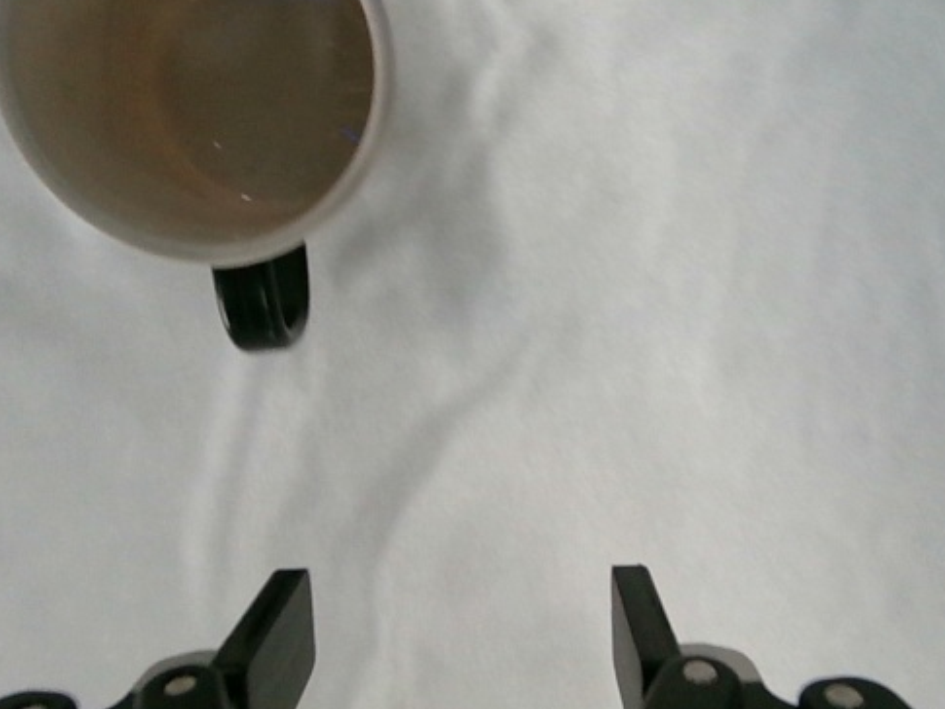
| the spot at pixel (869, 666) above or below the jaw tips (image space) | below |
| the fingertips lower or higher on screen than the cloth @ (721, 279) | lower |
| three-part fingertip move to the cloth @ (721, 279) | right by 0.093 metres; up by 0.060 metres; forward by 0.134 metres |
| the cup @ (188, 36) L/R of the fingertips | left |
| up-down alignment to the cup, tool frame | up by 0.143 metres |
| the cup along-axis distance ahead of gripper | 0.100 metres |
